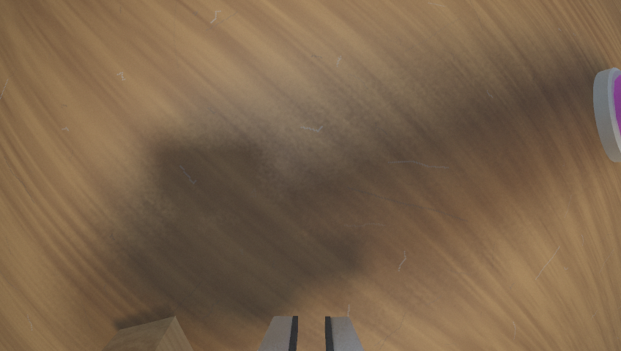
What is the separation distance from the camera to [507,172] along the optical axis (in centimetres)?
15.8

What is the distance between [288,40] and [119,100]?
3.45 inches

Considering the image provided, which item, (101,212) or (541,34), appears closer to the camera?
(101,212)

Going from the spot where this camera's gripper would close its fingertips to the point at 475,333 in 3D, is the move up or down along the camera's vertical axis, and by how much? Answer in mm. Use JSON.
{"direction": "down", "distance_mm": 49}

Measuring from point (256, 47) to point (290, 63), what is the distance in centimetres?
1.8

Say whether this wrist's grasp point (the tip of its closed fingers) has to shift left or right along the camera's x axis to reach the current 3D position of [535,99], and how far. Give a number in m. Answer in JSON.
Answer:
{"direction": "right", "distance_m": 0.154}

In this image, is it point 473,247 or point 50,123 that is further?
point 473,247

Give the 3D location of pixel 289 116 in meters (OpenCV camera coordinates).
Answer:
(-0.010, -0.027, 0.137)

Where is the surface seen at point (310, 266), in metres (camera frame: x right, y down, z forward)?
(0.000, 0.043, 0.138)

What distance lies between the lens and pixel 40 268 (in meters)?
0.11

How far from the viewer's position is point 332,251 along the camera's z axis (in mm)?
139

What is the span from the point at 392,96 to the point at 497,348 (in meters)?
0.18

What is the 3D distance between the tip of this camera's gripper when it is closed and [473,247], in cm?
10.8

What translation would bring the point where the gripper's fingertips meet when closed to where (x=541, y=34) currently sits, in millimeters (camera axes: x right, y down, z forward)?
(177, -160, 69)

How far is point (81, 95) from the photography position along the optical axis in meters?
0.12

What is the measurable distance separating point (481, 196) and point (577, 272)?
144mm

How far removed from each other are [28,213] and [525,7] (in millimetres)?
354

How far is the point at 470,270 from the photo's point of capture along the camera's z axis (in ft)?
0.50

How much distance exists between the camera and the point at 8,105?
0.11m

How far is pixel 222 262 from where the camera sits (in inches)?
5.16

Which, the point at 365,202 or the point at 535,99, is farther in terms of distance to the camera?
the point at 535,99

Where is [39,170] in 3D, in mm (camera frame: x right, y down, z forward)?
(-142, -2, 115)

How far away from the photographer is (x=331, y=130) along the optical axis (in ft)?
0.46

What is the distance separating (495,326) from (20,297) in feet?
0.98

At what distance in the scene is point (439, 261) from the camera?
0.489ft
